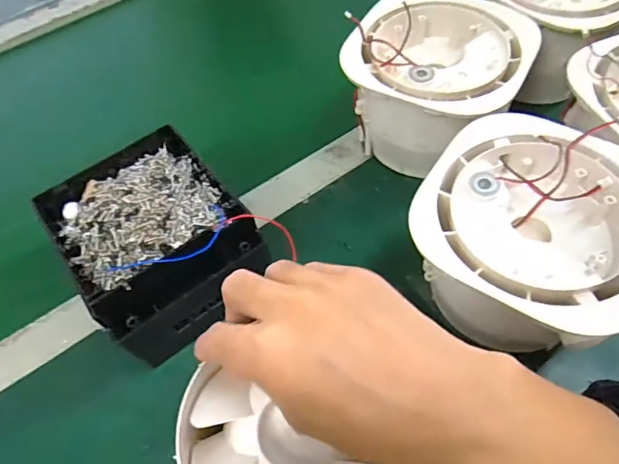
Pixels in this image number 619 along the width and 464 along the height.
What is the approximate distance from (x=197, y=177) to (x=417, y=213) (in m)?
0.17

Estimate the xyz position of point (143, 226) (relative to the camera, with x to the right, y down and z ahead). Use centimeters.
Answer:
(-11.5, -0.3, 33.4)

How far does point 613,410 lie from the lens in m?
0.20

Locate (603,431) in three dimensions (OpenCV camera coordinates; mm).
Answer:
(119, 81, 187)

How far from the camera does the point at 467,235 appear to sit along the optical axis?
27.9cm

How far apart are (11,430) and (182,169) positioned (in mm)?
218

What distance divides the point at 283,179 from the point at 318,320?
0.26 metres

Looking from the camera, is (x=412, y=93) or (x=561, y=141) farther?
(x=412, y=93)

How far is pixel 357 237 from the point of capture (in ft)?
1.29

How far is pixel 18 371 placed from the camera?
1.172 feet

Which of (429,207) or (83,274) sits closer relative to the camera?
(429,207)

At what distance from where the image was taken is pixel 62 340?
36.9 cm

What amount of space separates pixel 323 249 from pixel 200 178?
113 millimetres

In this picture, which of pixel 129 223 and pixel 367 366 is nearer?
pixel 367 366

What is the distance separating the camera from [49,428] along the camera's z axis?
331 mm

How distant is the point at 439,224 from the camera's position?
0.28m

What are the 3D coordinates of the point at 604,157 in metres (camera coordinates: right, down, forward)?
(0.191, -0.048, 0.299)

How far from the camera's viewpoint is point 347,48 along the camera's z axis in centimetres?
37.6

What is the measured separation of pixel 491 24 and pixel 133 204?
318mm

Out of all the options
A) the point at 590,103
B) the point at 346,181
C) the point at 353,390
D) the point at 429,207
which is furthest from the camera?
the point at 346,181

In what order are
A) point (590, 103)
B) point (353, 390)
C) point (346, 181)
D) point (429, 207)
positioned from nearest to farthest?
1. point (353, 390)
2. point (429, 207)
3. point (590, 103)
4. point (346, 181)

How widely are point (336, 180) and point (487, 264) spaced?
0.19 metres

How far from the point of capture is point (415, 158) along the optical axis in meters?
0.41
